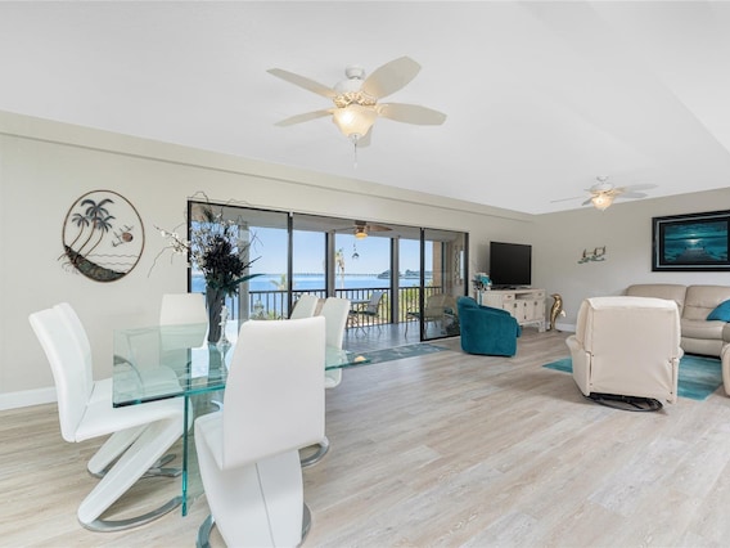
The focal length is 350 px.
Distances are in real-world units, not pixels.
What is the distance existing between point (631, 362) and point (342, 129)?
3.10 metres

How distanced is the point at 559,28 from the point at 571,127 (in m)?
1.65

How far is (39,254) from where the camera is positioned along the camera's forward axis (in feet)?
10.6

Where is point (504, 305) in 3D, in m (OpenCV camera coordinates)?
(2.59, 0.58, 6.54)

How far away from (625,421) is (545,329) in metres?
4.71

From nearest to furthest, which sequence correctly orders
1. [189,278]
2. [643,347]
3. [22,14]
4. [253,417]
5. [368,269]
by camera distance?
1. [253,417]
2. [22,14]
3. [643,347]
4. [189,278]
5. [368,269]

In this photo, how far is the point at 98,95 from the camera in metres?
2.70

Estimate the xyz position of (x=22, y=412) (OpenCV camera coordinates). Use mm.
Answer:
(-2933, 1184, 3053)

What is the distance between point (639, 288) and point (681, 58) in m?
5.71

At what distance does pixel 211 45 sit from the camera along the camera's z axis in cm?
209

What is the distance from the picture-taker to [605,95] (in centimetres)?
256

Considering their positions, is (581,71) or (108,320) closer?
(581,71)

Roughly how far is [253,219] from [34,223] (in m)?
2.03

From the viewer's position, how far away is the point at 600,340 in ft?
10.3

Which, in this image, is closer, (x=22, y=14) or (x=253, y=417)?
(x=253, y=417)

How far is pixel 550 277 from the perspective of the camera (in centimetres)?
759

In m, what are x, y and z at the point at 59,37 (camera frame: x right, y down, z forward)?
(-1.75, -1.35, 2.04)

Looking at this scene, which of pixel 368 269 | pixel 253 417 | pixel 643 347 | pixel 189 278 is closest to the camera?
pixel 253 417

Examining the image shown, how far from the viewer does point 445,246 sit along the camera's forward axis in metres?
6.75

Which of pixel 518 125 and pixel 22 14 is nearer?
pixel 22 14

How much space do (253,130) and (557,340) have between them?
5.91 m

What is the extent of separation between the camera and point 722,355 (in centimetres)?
336

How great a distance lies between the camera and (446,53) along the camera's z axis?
2.11m
